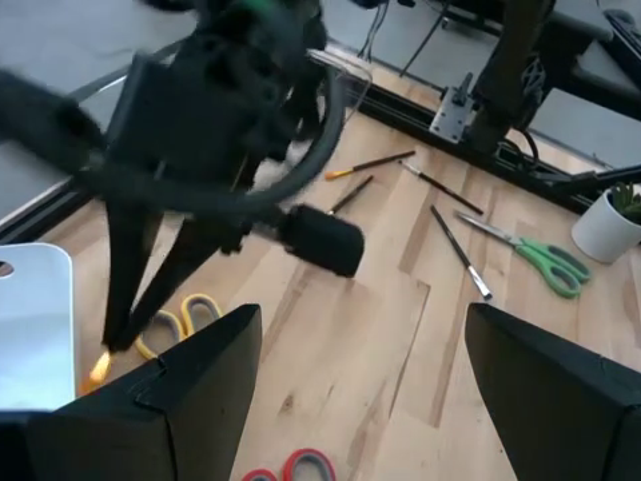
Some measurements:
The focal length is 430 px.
The point at (326,226) vs the point at (521,436): is the first one farther from the camera? -> yes
Compute the depth of the point at (426,251) in camera coordinates. I need it in centimetres. Digits only. -> 51.7
I wonder if the point at (505,173) is further away from the camera than the point at (614,50). -> no
what depth is the point at (517,270) at
I need it in centimetres. Digits only. -> 53.5
Quick one: depth of the point at (548,158)? I need it in centimetres. Digits only. -> 72.4
